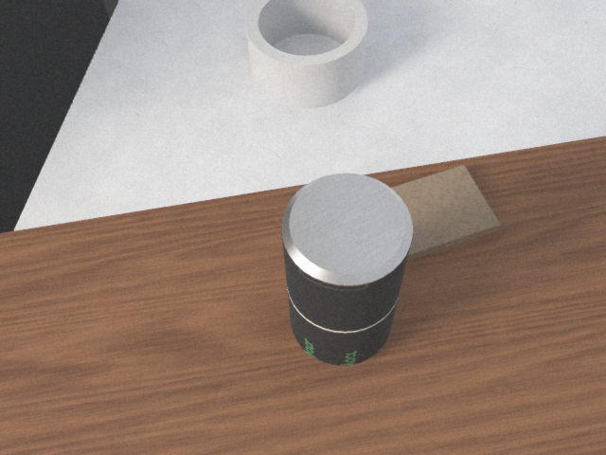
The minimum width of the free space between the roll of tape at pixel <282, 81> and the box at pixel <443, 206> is 9.8 cm.
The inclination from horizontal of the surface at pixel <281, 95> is 90°.
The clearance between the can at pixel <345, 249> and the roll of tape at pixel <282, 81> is 15.2 cm.
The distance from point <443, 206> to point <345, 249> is 16.7 cm.
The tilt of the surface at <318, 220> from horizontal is 0°.
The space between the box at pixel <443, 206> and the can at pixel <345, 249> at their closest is 2.6 cm.
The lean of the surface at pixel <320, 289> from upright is 0°.
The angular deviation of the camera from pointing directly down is 31°.
